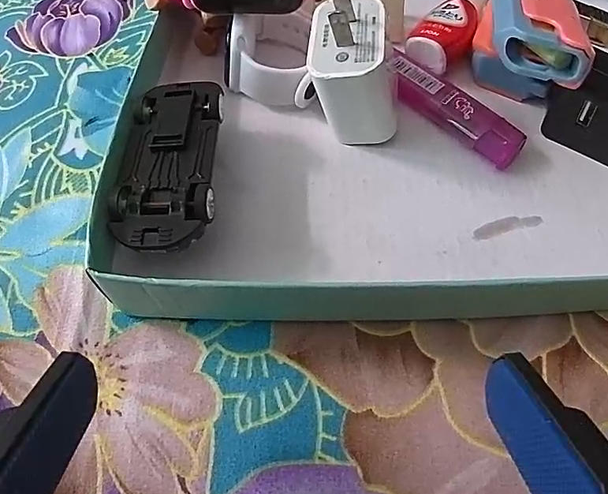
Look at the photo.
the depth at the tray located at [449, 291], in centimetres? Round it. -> 13 centimetres
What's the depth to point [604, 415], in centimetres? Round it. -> 14 centimetres
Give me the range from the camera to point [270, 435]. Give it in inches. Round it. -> 5 inches
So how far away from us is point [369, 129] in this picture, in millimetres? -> 181 millimetres
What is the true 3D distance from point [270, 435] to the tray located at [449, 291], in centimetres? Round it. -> 7 centimetres
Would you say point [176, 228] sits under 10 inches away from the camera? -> yes
